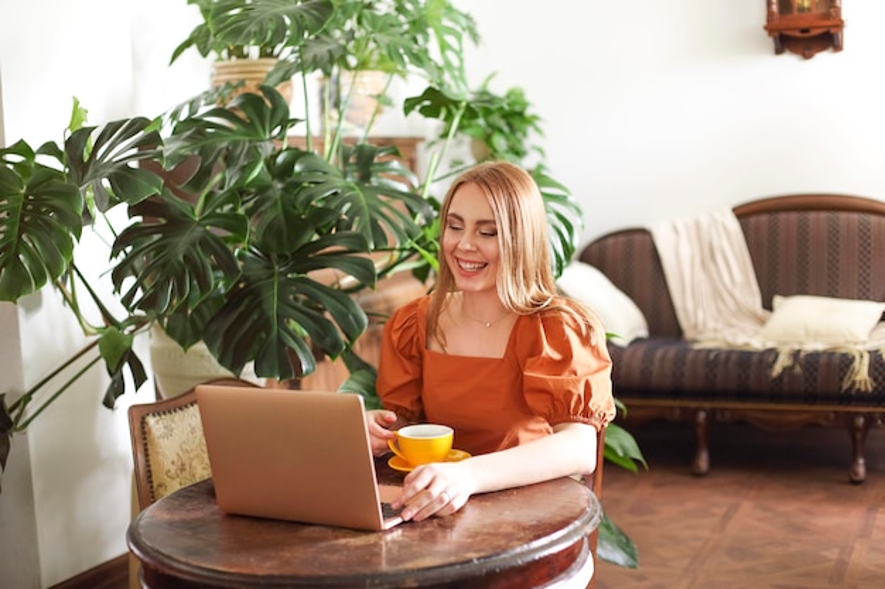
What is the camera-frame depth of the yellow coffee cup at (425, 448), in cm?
194.1
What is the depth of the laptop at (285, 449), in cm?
167.2
